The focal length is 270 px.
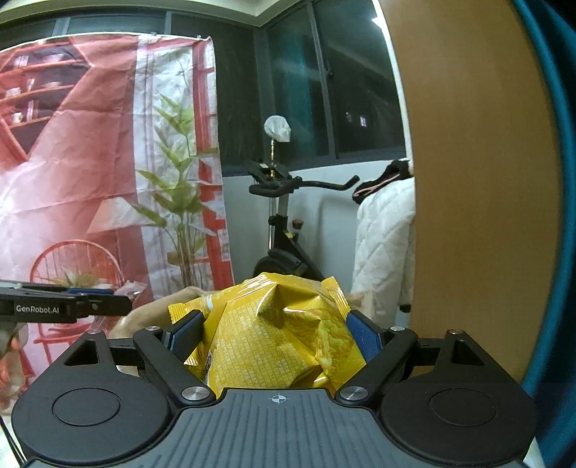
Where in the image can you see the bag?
[277,335]

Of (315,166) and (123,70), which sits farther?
(315,166)

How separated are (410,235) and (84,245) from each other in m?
1.10

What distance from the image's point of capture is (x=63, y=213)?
748 mm

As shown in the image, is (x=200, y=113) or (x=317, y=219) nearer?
(x=200, y=113)

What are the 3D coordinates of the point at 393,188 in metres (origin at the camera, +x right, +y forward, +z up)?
(0.343, 0.731, 0.184)

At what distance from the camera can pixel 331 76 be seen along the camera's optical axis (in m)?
1.37

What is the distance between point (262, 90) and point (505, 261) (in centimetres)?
190.5

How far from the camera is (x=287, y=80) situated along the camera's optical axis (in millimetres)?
1682

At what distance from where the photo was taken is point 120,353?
7.6 centimetres

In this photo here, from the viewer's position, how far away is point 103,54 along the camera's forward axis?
70.2 centimetres

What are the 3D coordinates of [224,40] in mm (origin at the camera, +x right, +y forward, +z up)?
(-389, 1486, 1537)

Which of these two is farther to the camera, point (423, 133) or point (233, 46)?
point (233, 46)

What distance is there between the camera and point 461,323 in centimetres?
44.8

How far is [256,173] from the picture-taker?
1.26 metres

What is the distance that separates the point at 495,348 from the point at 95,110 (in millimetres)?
1423

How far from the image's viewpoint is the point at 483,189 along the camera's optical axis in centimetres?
37.1

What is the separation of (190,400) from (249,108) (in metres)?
1.99
